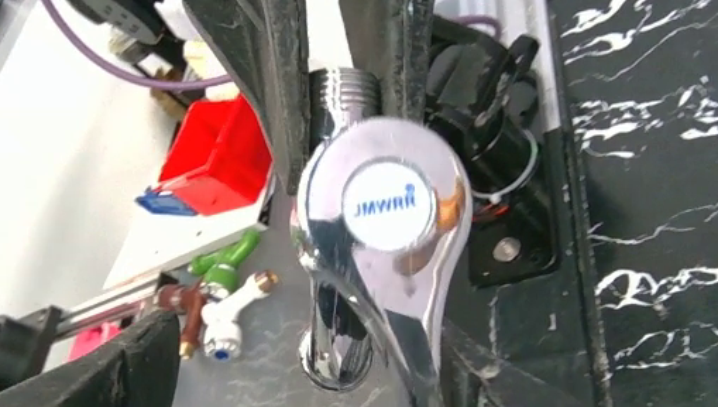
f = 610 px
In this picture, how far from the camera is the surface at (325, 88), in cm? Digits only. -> 14.2
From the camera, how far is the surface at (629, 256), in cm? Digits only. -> 40.4
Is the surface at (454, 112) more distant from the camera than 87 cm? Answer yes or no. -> no
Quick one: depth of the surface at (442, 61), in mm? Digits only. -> 412
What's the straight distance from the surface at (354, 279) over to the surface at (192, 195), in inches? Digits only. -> 26.1
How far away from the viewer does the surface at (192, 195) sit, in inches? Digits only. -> 28.7
